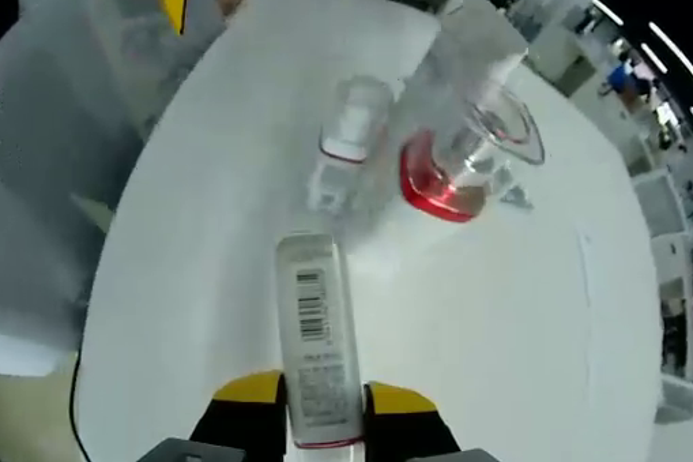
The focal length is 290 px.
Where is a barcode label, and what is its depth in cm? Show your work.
Position in the image: (315, 327)
Opposite edges: (309, 270), (315, 341)
Size in the image = √((315 - 309)² + (341 - 270)²) = 71 px
True size ≈ 2.6 cm
Depth = focal length · true size / size in the image = 290 · 2.6 / 71 = 10.6 cm
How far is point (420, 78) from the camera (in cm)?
13.2
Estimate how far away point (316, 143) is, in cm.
26.1
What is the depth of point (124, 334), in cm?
17.1
